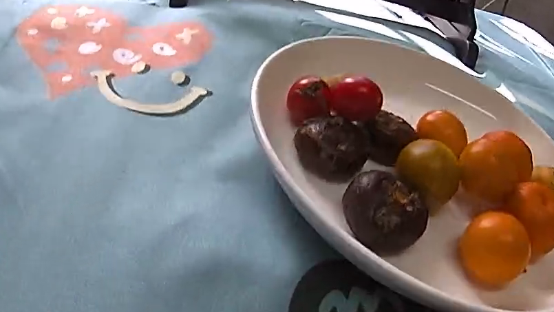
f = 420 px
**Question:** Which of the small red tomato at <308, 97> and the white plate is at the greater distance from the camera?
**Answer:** The white plate

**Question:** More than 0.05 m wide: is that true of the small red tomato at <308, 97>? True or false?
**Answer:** False

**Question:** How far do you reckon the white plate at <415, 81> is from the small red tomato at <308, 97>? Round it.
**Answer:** 0.14 m

